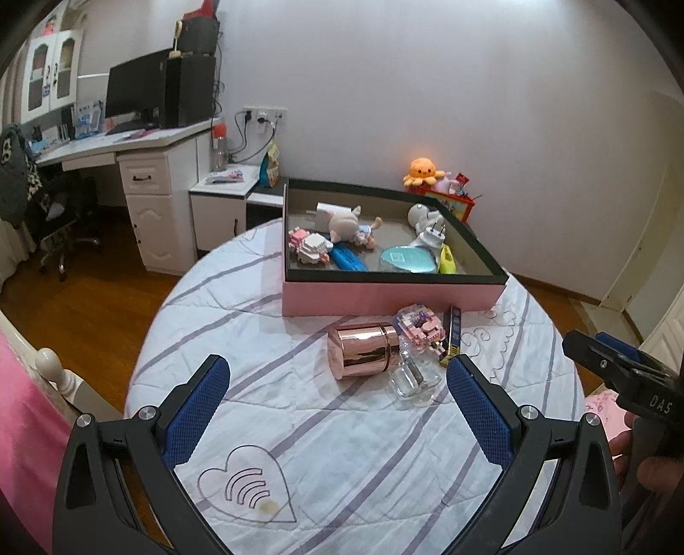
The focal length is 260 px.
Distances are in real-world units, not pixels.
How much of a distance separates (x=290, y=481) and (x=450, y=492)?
0.13 metres

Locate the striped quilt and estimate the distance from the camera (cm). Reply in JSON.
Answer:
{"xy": [342, 448], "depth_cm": 17.2}

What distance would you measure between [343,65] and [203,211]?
1020 millimetres

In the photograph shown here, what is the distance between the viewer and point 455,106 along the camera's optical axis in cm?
108.2

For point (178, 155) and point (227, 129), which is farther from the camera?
point (227, 129)

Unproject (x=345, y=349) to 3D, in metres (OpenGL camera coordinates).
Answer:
(0.007, -0.054, -0.202)

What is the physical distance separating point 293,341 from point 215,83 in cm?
151.4

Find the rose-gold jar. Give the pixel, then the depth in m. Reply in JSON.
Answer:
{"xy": [361, 351], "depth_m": 0.205}

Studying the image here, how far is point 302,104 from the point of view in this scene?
1143 mm

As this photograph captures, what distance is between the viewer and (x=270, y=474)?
0.14 metres

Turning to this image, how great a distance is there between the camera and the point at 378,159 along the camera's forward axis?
1.32m

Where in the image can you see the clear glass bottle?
(412,379)

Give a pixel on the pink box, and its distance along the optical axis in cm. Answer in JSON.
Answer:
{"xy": [384, 296], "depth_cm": 27.1}

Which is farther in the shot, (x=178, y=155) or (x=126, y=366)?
(x=178, y=155)

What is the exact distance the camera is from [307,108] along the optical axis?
3.796ft

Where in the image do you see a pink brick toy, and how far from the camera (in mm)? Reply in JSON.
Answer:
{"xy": [421, 328], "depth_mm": 254}

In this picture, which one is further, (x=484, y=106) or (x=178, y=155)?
(x=484, y=106)

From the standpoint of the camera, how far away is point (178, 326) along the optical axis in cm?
22.3

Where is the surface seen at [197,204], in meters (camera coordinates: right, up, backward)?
(-0.673, 0.370, -1.119)

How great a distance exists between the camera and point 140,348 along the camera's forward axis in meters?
0.88

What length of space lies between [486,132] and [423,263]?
4.561 ft

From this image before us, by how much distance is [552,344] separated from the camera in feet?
0.95
